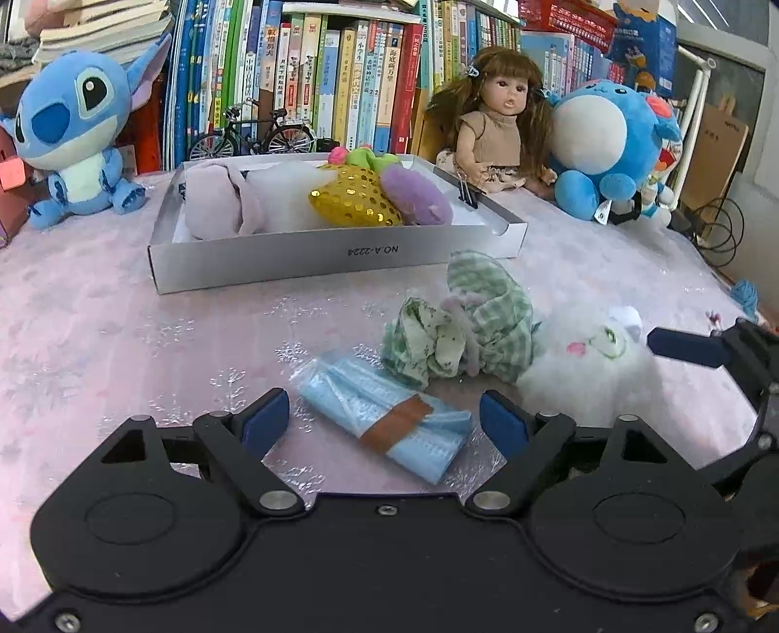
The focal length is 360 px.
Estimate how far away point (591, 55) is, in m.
0.53
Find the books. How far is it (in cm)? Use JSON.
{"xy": [311, 82], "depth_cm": 44.5}
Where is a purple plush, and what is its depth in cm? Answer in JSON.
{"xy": [414, 199], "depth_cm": 27.7}
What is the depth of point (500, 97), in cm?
42.5
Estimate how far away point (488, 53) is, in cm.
40.4
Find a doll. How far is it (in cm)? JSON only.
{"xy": [496, 131], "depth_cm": 46.4}
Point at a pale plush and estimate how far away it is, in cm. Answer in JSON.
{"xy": [219, 199], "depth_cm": 24.4}
